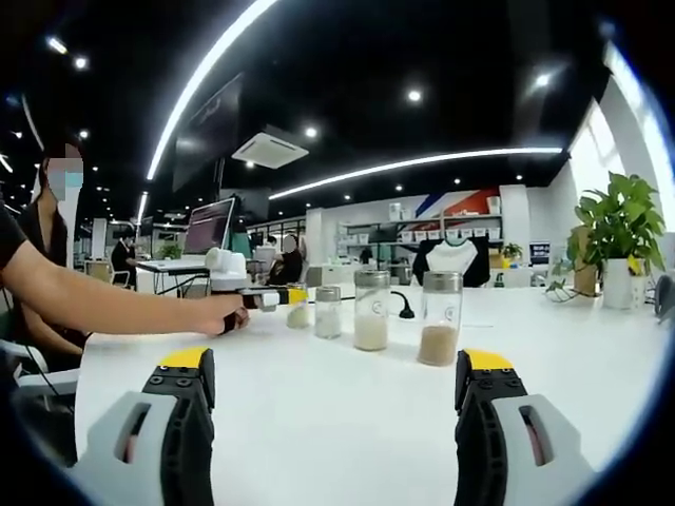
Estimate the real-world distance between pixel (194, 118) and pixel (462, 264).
It comes to 1513 mm.
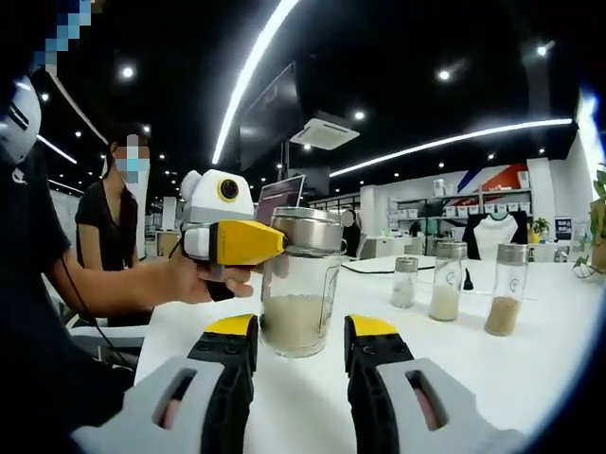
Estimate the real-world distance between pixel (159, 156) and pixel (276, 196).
It comes to 5456 mm.
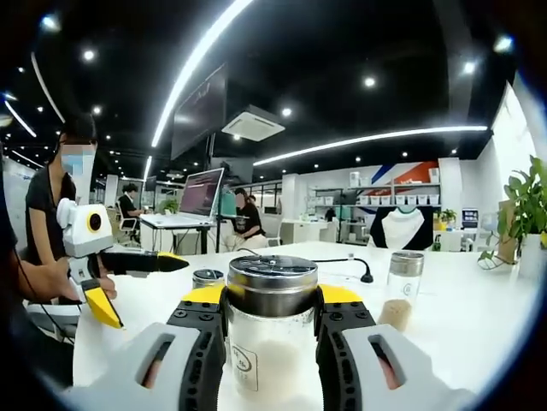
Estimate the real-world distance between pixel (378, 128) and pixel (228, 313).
It comes to 4457 mm.
